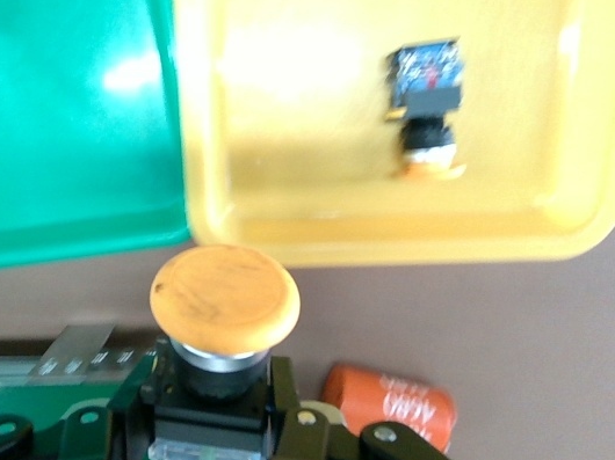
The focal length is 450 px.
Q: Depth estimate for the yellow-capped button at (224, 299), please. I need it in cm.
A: Around 11.8 centimetres.
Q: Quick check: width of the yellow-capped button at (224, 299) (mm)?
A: Around 40 millimetres.
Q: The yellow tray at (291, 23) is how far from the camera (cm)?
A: Around 27.1 centimetres.
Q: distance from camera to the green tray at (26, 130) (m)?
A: Around 0.288 metres.
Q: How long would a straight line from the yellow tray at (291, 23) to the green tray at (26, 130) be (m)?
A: Around 0.181 metres.
